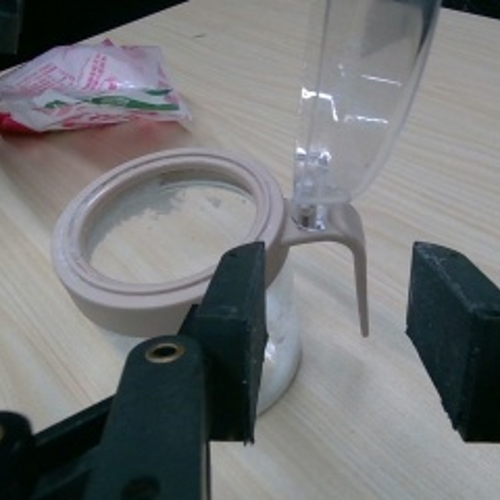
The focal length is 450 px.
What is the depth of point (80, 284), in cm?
13.5
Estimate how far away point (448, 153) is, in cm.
32.1
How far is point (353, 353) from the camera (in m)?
0.217
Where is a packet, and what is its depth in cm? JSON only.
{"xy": [90, 86], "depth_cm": 33.9}
